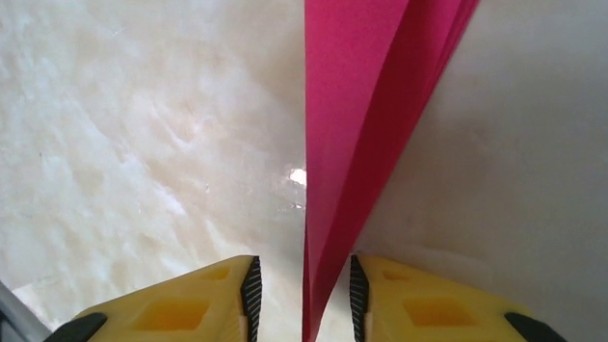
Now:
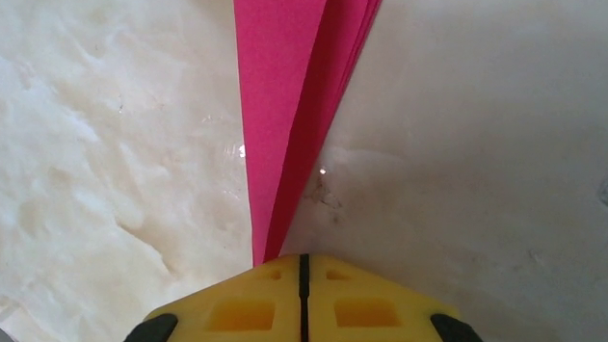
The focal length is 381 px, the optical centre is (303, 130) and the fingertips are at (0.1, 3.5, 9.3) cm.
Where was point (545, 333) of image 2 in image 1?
out of view
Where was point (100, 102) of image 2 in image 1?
[188, 181]
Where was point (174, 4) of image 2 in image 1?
[258, 99]
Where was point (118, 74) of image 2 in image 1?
[204, 158]
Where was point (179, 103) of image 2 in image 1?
[262, 189]
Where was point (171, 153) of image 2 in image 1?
[253, 234]
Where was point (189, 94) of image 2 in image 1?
[271, 182]
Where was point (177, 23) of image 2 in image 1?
[261, 116]
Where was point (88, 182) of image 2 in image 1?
[175, 251]
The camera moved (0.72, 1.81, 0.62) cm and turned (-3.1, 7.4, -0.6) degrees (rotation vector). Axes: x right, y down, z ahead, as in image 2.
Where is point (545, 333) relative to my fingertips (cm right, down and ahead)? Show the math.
Same point in image 1: out of view, so can't triangulate
Estimated depth ~ 7.5 cm
Right of the camera = (x - centre x) * depth / focal length = (545 - 303) * 7.5 / 381 = 4.8 cm
Down from the camera = (y - centre y) * depth / focal length = (333 - 130) * 7.5 / 381 = 4.0 cm
Offset = (right, down, depth) - fingertips = (4.8, 4.0, 7.5) - (0.1, 3.5, 9.3) = (4.7, 0.5, -1.8) cm
Would closing now pinch that exact spot? maybe
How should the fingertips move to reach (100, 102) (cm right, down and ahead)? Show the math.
Same point in image 1: (188, 181)
Lens distortion: small
Without the rotation = (188, 181) rotated by (3.1, -7.4, 0.6) degrees = (132, 161)
Shift in y = 161 - 102 = 59 px
Pixels from centre = 161 - 130 = 31 px
Depth = (focal length * move down - pixels from centre * move ahead) / shift = (381 * 1.81 - 31 * 0.62) / 59 = (689.61 - 19.22) / 59 = 670.39 / 59 = 11.4 cm
Right of the camera = (x - centre x) * depth / focal length = (100 - 303) * 11.4 / 381 = -6.1 cm
Down from the camera = (y - centre y) * depth / focal length = (102 - 130) * 11.4 / 381 = -0.8 cm
Offset = (right, down, depth) - fingertips = (-6.1, -0.8, 11.4) - (0.1, 3.5, 9.3) = (-6.2, -4.3, 2.1) cm
Would closing now pinch that exact spot? no
